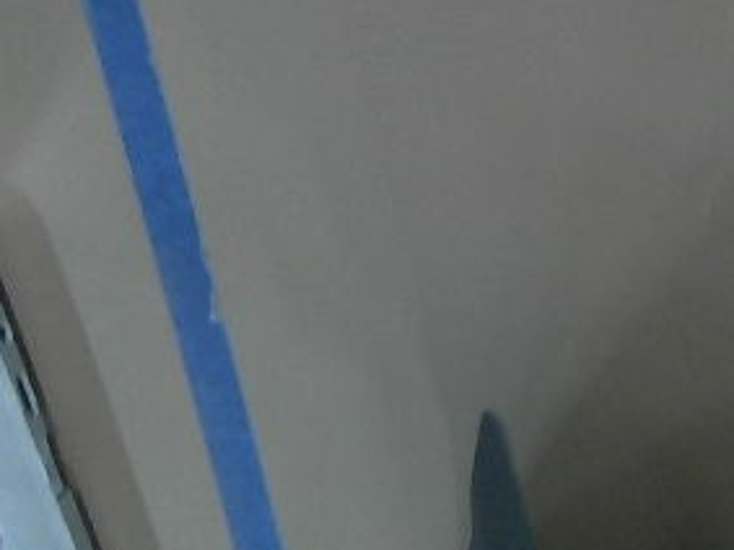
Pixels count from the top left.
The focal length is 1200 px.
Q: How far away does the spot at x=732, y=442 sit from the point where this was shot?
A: 197 mm.
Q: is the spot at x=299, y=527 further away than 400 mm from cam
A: No.
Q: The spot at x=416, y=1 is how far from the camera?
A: 183 mm.
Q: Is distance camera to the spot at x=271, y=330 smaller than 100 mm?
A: No.
